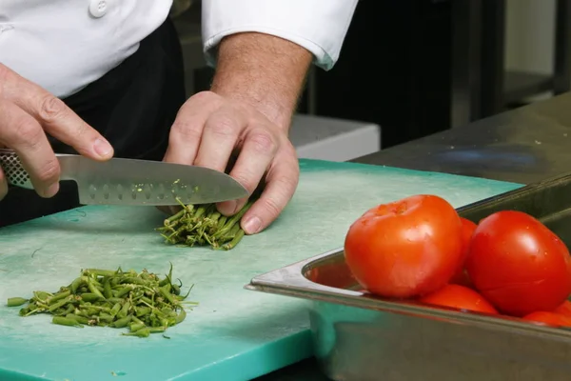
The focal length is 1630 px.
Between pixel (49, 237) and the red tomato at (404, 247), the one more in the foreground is the red tomato at (404, 247).
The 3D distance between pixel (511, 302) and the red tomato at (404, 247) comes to 8 centimeters.
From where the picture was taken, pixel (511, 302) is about 113 centimeters away.
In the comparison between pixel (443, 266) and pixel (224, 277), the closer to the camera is pixel (443, 266).
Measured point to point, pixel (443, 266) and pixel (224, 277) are 30 centimeters apart.
